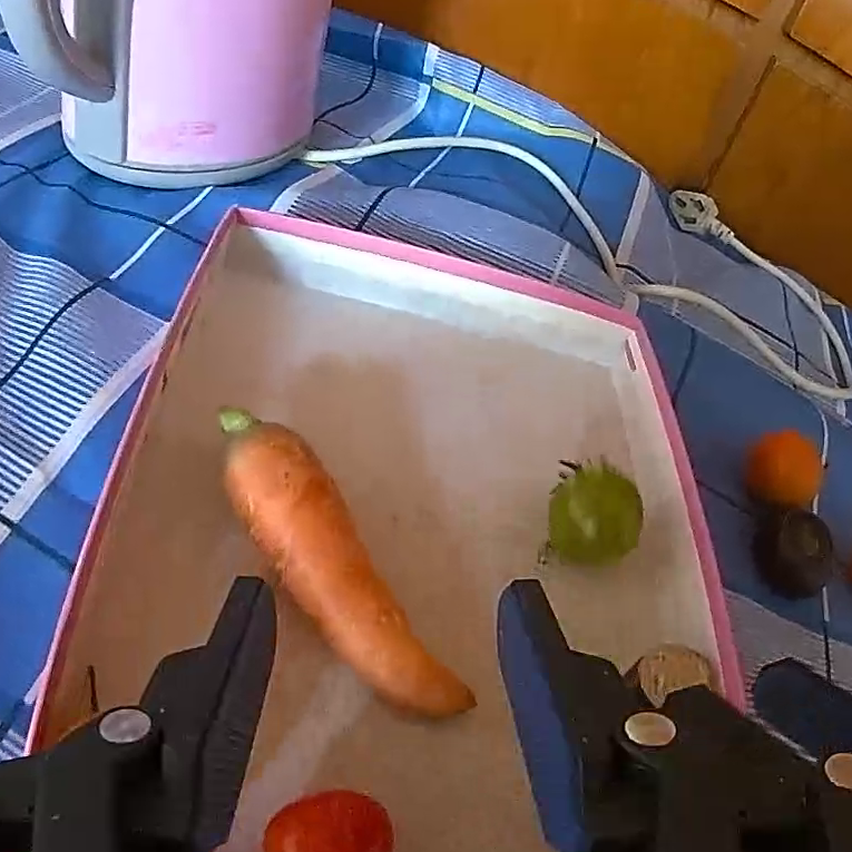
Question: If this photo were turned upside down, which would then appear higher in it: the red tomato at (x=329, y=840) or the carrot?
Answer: The red tomato

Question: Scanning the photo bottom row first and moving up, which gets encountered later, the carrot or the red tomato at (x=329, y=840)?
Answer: The carrot

